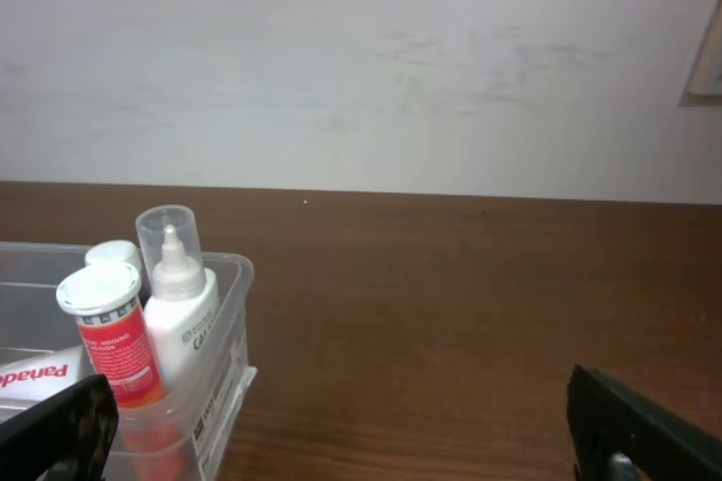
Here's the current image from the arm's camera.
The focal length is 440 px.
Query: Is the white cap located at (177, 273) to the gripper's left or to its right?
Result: left
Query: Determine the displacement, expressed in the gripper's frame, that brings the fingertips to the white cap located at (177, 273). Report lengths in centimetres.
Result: left by 8.1 cm / down by 4.4 cm / forward by 13.5 cm
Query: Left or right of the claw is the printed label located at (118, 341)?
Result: left
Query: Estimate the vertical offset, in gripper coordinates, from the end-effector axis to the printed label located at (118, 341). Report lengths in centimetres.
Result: down by 5.3 cm
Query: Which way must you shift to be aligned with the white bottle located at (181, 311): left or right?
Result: left
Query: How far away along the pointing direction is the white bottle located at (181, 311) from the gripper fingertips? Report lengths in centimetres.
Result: 12.6 cm
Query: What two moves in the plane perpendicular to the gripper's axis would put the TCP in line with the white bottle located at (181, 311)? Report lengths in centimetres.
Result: left by 7.8 cm / down by 6.3 cm
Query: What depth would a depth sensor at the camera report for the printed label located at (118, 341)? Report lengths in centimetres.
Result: 19.7 cm
